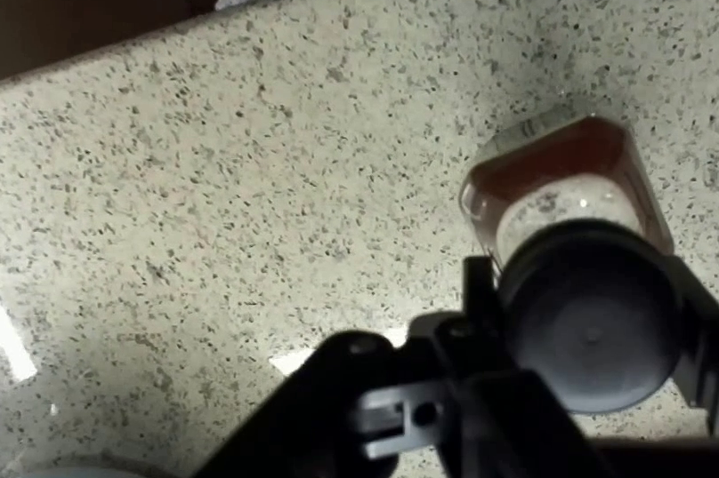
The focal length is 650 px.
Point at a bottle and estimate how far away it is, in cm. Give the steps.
Location: (554, 171)
Edges: (461, 194), (646, 178)
Apparent size = sqrt((646 - 461)^2 + (194 - 178)^2) = 186 px
Physical size ≈ 6.1 cm
Distance from the camera = focal length * physical size / apparent size = 650 * 6.1 / 186 = 21.3 cm
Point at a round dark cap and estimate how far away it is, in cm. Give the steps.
Location: (585, 291)
Edges: (577, 220), (603, 411)
Apparent size = sqrt((603 - 577)^2 + (411 - 220)^2) = 193 px
Physical size ≈ 4.3 cm
Distance from the camera = focal length * physical size / apparent size = 650 * 4.3 / 193 = 14.5 cm
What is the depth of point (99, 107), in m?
0.349
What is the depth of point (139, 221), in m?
0.369
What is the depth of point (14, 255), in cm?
37.7
